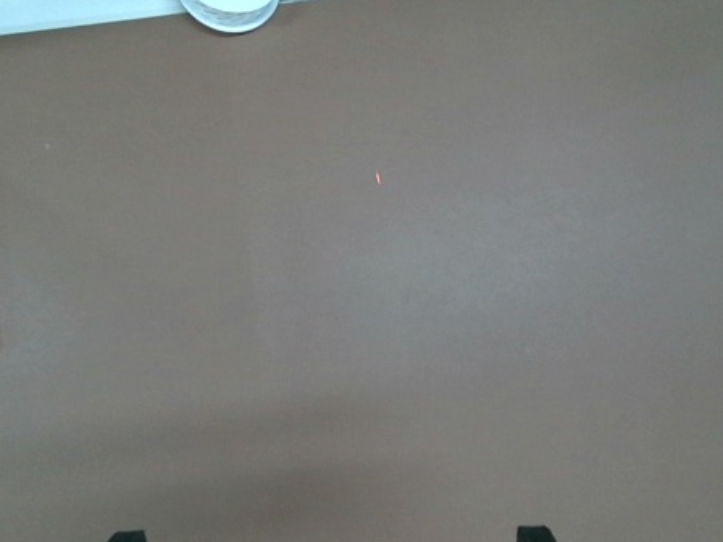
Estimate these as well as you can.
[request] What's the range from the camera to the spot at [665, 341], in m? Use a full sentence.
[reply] From the viewpoint of this photo, the spot at [665, 341] is 0.622 m away.
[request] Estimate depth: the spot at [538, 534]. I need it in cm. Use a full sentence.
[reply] In camera coordinates, the spot at [538, 534] has a depth of 13.6 cm.
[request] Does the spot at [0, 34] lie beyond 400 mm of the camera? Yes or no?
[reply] Yes
